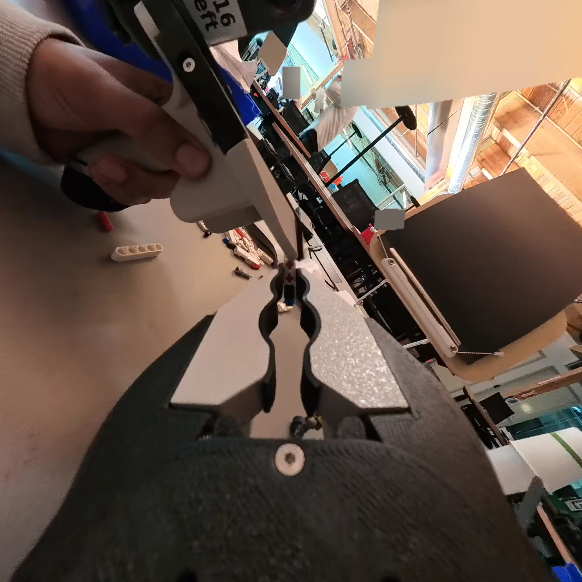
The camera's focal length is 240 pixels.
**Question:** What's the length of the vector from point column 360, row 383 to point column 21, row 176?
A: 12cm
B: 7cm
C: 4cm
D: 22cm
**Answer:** D

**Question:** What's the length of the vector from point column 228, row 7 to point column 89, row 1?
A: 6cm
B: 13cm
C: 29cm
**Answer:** C

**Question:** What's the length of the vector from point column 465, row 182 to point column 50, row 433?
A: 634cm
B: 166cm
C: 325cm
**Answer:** A

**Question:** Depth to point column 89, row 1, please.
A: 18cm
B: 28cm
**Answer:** B

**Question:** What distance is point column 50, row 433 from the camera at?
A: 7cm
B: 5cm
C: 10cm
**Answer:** C

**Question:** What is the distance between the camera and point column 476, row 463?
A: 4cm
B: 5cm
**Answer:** B

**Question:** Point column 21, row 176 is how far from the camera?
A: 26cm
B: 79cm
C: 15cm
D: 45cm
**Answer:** C

